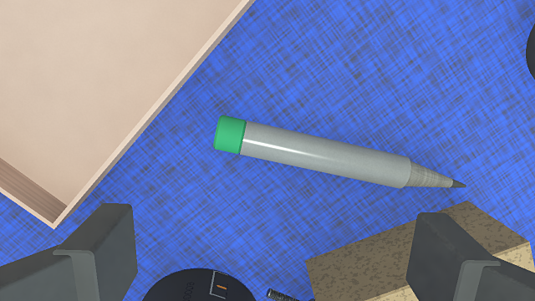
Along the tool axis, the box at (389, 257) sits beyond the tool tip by 4.1 cm.
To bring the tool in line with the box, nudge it right.
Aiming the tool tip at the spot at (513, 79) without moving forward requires 11.6 cm to the right and 4.6 cm up.
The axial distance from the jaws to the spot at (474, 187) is 6.5 cm.
